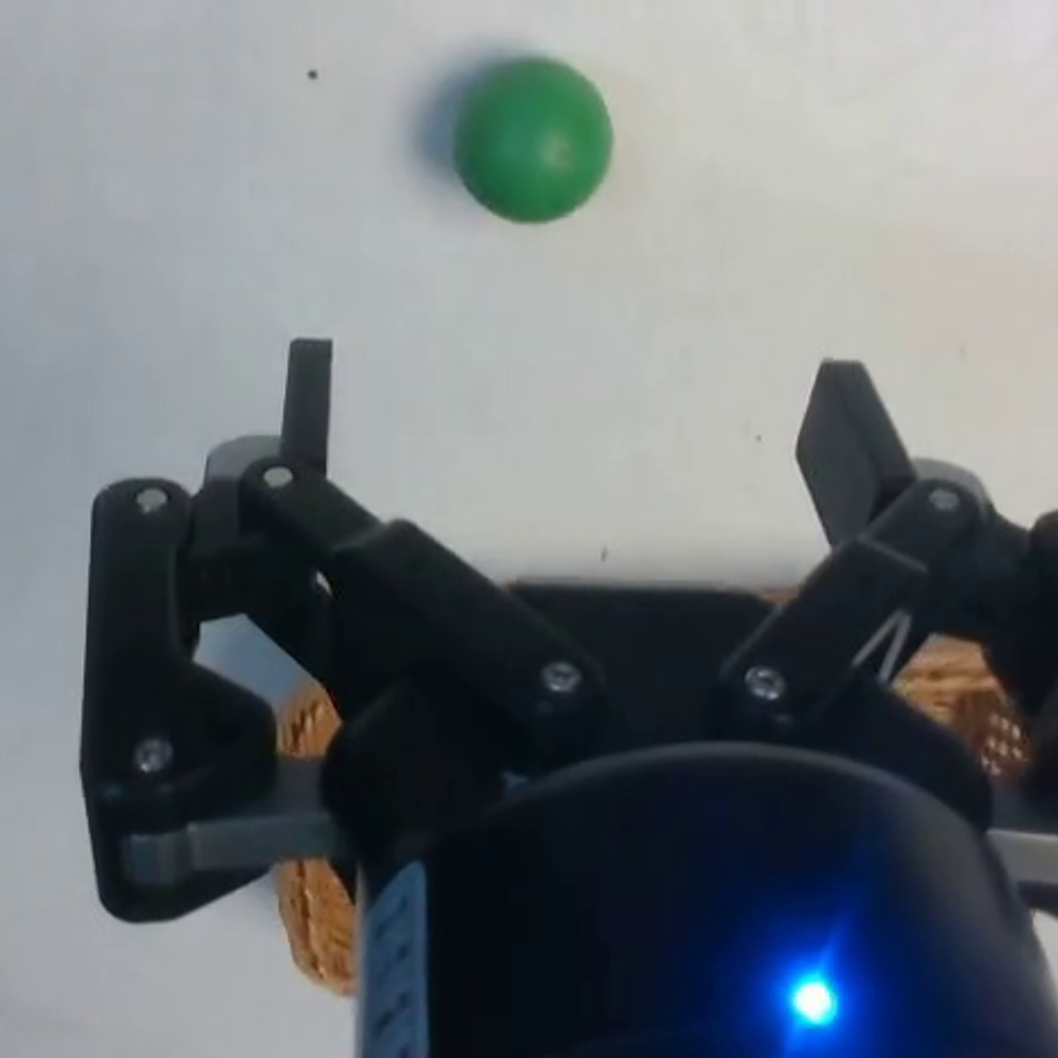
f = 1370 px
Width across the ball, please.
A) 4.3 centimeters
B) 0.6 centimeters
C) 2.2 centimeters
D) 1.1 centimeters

A

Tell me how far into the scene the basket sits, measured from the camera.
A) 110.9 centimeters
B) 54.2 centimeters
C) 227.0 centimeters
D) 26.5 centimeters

B

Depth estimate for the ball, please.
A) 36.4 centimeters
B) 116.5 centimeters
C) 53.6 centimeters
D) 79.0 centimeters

A

